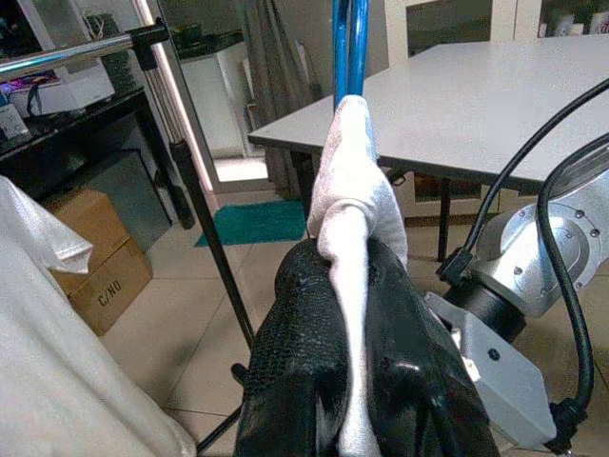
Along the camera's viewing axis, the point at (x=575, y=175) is 0.23 m out.
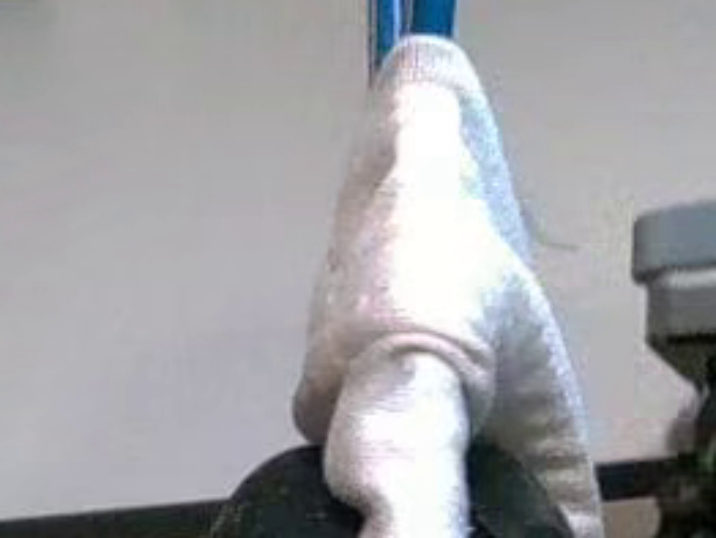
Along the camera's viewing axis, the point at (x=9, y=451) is 0.39 m out.
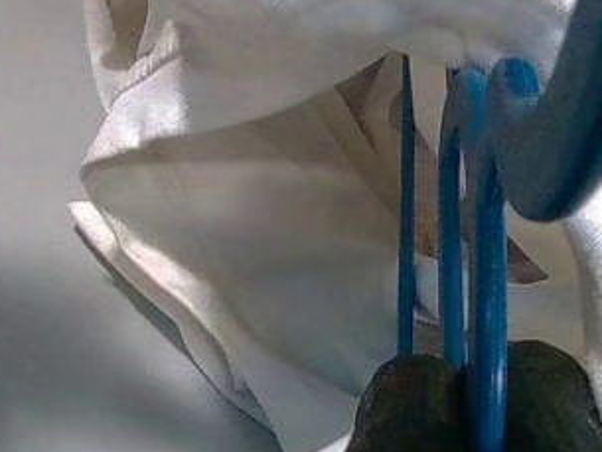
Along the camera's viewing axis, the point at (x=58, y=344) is 0.22 m out.
